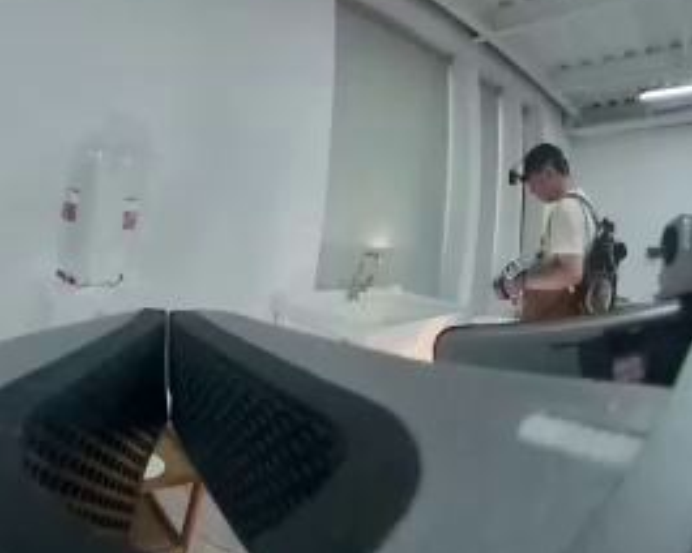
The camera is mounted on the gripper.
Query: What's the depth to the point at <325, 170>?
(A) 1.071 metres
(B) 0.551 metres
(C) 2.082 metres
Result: (C)
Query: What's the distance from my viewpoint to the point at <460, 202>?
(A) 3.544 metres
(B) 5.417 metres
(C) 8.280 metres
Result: (A)
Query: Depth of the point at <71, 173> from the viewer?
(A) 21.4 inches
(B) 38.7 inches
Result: (B)
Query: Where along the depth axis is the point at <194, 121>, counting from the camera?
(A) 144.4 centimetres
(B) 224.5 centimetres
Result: (A)
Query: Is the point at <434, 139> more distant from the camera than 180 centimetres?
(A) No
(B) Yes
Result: (B)
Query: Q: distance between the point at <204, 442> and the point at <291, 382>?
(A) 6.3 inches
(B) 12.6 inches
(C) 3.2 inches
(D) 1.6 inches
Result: (D)
